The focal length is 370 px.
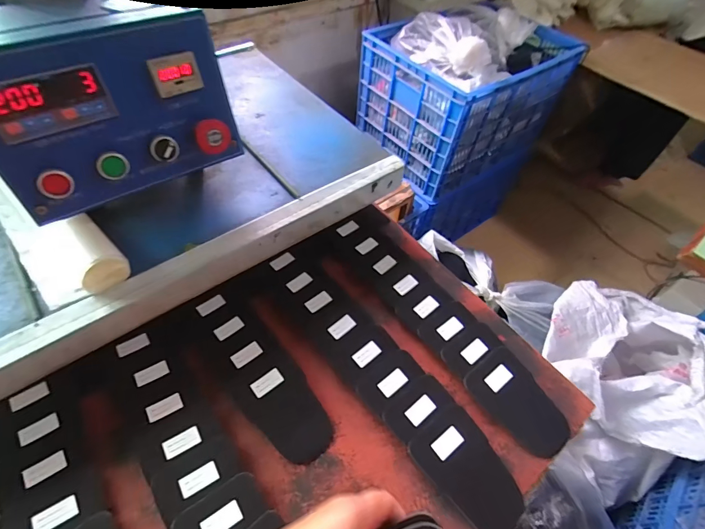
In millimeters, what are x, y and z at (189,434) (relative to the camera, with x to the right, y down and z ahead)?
(-200, 209, 456)

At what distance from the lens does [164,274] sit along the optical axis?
457 mm

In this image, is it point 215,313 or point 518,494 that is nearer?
point 518,494

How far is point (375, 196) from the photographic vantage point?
61.4 cm

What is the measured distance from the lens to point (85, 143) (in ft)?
1.23

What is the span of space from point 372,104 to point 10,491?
4.202 ft

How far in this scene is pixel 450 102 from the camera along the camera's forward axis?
1047 mm

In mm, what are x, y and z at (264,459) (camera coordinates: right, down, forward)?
(-107, 238, 455)

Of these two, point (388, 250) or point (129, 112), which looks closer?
point (129, 112)

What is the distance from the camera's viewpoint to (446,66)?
107.4 cm

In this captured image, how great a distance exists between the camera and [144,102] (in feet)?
1.26

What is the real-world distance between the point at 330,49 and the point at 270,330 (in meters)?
1.22

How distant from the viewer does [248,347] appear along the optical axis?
20.74 inches

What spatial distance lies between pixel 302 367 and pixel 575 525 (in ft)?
2.77

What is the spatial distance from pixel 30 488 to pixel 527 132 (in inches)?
63.03

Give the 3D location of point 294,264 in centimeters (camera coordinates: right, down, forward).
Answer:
(-9.8, 0.0, 62.5)

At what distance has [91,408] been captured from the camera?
18.38 inches

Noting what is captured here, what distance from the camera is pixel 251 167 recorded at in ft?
1.90

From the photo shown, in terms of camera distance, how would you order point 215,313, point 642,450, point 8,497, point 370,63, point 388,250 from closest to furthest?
point 8,497
point 215,313
point 388,250
point 642,450
point 370,63

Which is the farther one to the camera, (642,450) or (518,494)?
(642,450)

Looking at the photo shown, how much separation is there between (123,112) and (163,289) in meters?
0.20

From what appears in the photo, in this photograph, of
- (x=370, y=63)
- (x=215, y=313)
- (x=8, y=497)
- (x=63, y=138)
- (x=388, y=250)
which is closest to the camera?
(x=63, y=138)

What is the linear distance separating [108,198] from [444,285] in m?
0.50
